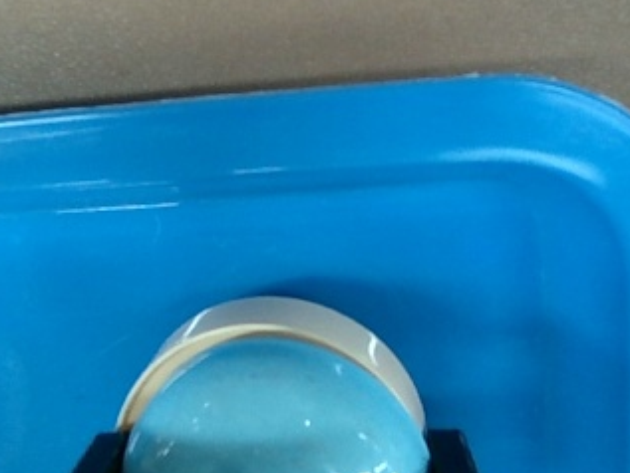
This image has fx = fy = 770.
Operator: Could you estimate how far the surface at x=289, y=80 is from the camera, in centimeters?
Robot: ~15.7 cm
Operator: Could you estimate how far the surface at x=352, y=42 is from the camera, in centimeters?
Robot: ~15.3 cm
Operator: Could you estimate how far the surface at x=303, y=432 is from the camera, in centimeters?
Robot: ~12.8 cm
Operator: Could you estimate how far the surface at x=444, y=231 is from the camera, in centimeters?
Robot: ~15.9 cm
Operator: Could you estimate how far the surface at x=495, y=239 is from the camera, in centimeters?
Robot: ~15.8 cm
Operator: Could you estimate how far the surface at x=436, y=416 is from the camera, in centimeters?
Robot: ~17.2 cm
